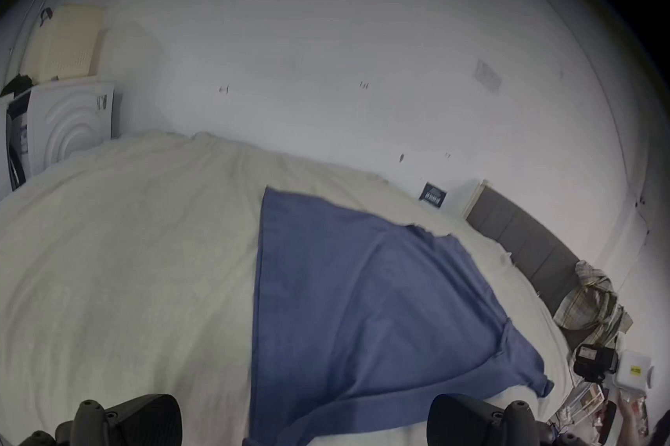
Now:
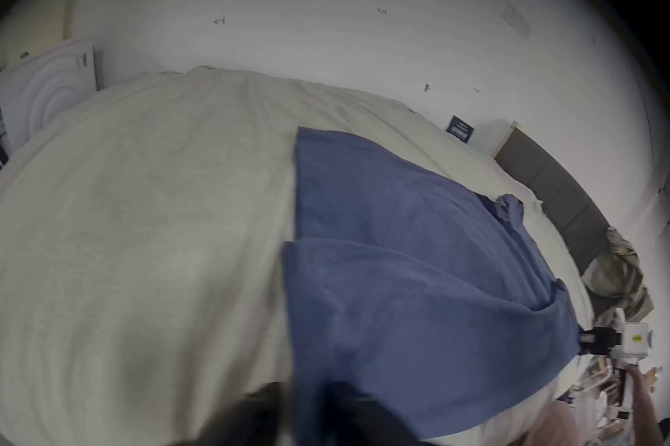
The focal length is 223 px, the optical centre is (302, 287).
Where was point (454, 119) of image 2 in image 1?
[427, 185]
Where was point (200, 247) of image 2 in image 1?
[185, 306]
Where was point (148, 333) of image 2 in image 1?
[143, 360]
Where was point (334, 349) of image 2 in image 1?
[272, 385]
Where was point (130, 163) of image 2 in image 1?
[136, 229]
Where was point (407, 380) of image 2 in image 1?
[333, 414]
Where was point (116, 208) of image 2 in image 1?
[124, 266]
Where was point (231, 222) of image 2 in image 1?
[208, 290]
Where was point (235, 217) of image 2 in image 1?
[211, 287]
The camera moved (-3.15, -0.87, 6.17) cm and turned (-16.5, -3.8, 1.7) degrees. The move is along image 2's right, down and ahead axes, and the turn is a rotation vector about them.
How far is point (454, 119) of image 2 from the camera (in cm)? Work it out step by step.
In image 1: (427, 185)
Lens distortion: too large to triangulate
Depth by eye ≈ 77.7 cm
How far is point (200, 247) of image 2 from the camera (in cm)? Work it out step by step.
In image 1: (185, 306)
Lens distortion: too large to triangulate
Depth by eye ≈ 14.5 cm
